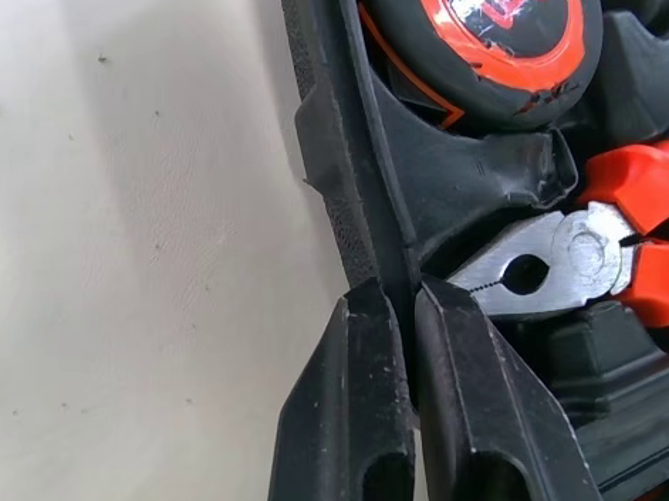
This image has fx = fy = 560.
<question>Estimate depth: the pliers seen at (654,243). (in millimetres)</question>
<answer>116 mm</answer>
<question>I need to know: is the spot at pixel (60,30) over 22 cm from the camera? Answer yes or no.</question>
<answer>no</answer>
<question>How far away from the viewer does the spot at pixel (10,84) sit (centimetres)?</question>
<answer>11 cm</answer>
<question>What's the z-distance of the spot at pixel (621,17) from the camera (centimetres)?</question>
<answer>12 cm</answer>
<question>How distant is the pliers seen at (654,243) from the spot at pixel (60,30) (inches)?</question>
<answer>5 in</answer>
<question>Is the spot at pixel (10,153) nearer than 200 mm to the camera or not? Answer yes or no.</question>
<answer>yes</answer>
